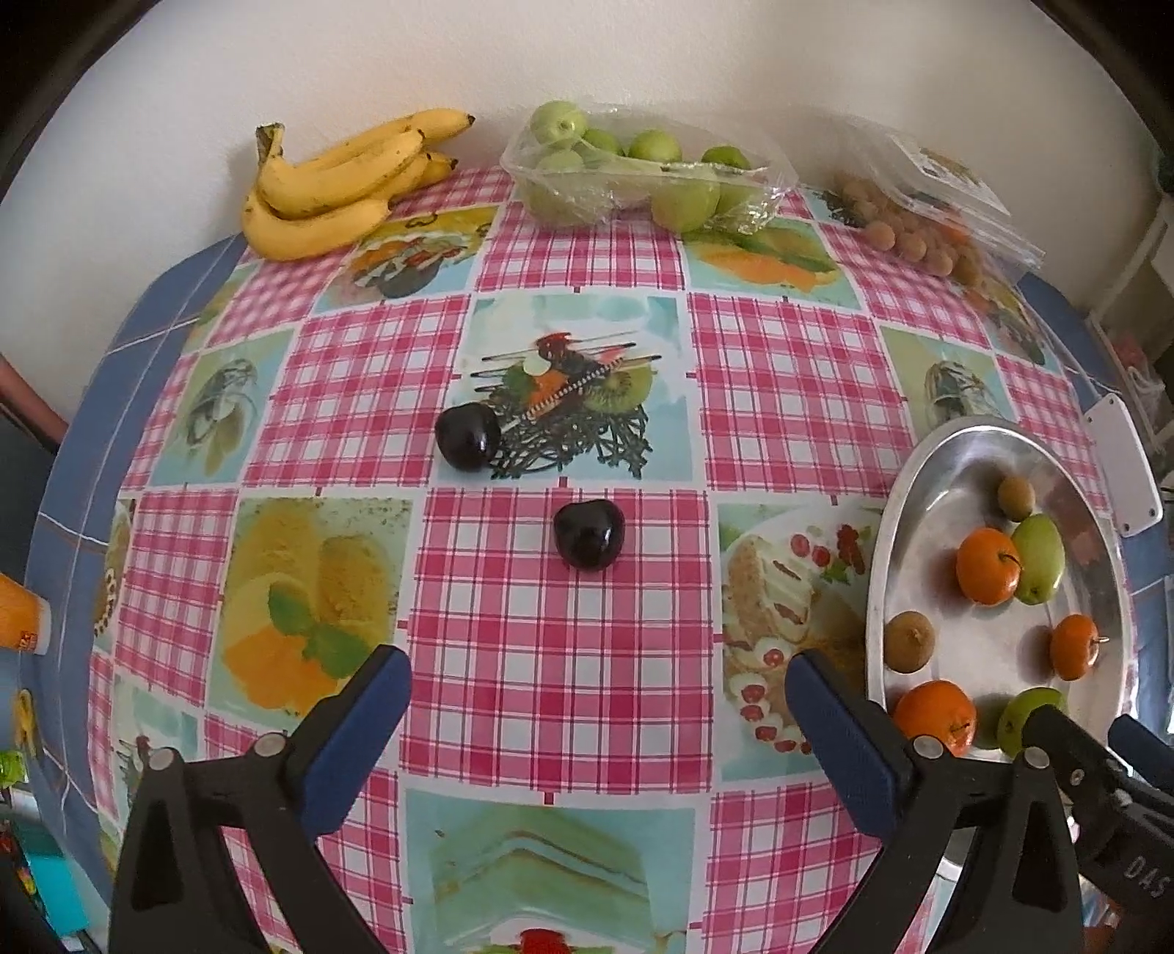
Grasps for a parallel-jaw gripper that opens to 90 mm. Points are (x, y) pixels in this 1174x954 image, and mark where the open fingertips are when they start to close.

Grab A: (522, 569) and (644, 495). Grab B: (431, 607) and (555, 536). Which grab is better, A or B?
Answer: A

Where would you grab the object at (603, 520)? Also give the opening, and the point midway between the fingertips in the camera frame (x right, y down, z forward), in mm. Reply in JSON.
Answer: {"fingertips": [[528, 548], [652, 535]], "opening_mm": 49, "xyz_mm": [-2, 10, 178]}

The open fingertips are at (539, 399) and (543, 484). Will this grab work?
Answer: No

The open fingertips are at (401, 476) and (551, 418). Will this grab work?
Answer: Yes

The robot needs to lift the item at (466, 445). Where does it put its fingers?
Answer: [[426, 473], [525, 420]]

